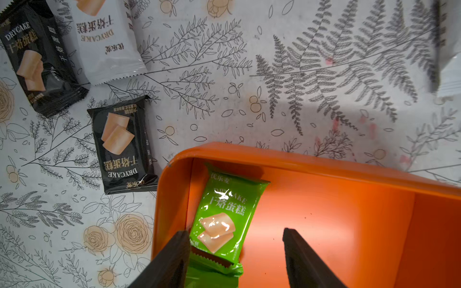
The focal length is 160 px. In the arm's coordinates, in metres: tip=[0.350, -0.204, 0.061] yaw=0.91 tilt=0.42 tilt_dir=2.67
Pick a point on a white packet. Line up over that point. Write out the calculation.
White packet: pixel (111, 57)
Where the gripper would land: (237, 211)
Gap right in the picture: about -0.101 m
Gap up in the picture: about 0.115 m
Picture right, in the arm's axes = (cos(yaw), sin(yaw)) = (cos(0.91), sin(0.91)) = (0.614, 0.790)
Picture up, in the arm's axes = (-sin(yaw), cos(yaw)) = (-0.790, 0.614)
Move = gap right * picture right + gap up * picture up = -0.101 * (0.614, 0.790) + 0.115 * (-0.790, 0.614) = (-0.153, -0.009) m
New position = tip + move = (0.350, -0.204) + (-0.153, -0.009) = (0.197, -0.213) m
Distance to move = sqrt((-0.153)^2 + (-0.009)^2) = 0.153 m
Lined up to begin with (within 0.02 m)? 0.153 >= 0.02, so no
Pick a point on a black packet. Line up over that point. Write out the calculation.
Black packet: pixel (127, 167)
Where the gripper would land: (237, 211)
Gap right in the picture: about -0.094 m
Gap up in the picture: about 0.031 m
Picture right, in the arm's axes = (cos(yaw), sin(yaw)) = (cos(0.91), sin(0.91)) = (0.614, 0.790)
Picture up, in the arm's axes = (-sin(yaw), cos(yaw)) = (-0.790, 0.614)
Move = gap right * picture right + gap up * picture up = -0.094 * (0.614, 0.790) + 0.031 * (-0.790, 0.614) = (-0.082, -0.055) m
New position = tip + move = (0.350, -0.204) + (-0.082, -0.055) = (0.268, -0.259) m
Distance to move = sqrt((-0.082)^2 + (-0.055)^2) = 0.099 m
Lined up to begin with (within 0.02 m)? 0.099 >= 0.02, so no
